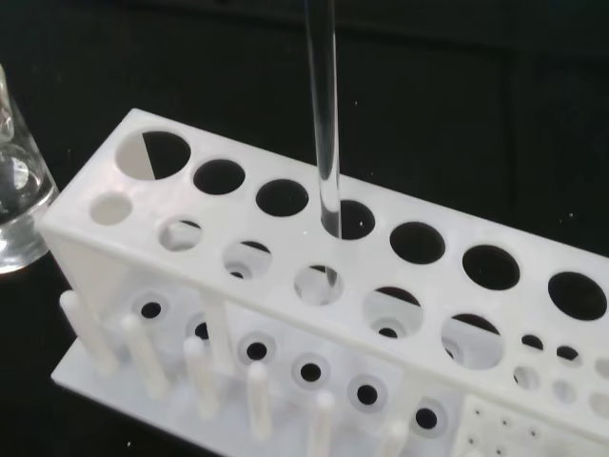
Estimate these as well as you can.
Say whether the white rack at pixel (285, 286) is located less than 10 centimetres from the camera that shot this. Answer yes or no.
no
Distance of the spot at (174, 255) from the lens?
about 21.6 centimetres
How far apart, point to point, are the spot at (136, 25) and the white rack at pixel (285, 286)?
about 31.1 centimetres
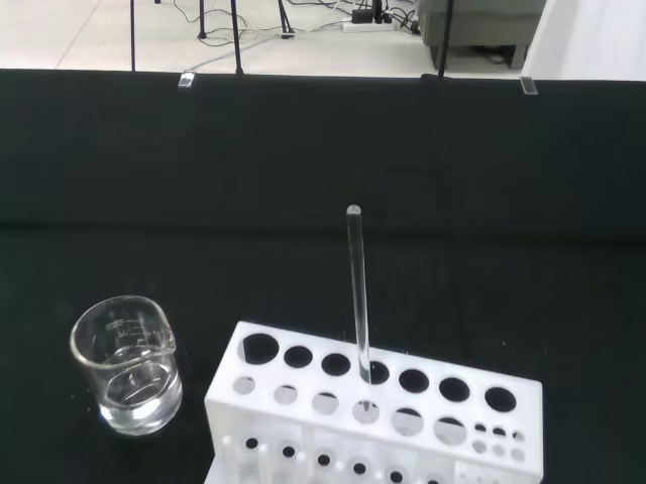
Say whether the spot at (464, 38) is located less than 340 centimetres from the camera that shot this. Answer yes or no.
yes
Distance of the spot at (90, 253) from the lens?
about 64.5 centimetres
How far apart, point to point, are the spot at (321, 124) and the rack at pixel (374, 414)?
about 48.7 centimetres
